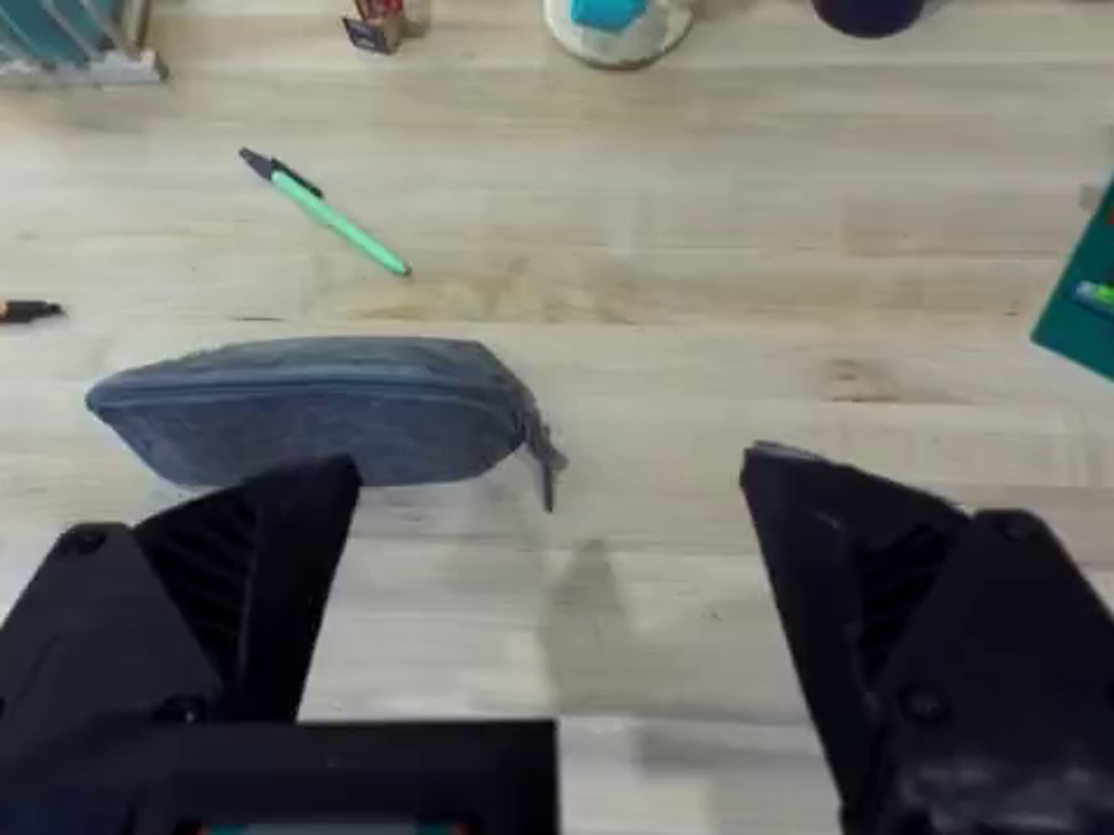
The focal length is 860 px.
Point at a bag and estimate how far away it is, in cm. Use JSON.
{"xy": [417, 405], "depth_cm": 42.9}
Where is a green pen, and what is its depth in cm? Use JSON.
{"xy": [270, 167], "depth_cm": 56.1}
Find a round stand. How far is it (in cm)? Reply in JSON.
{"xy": [630, 47], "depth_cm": 55.9}
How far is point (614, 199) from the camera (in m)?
0.54
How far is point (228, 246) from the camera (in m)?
0.56
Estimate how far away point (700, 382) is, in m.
0.51
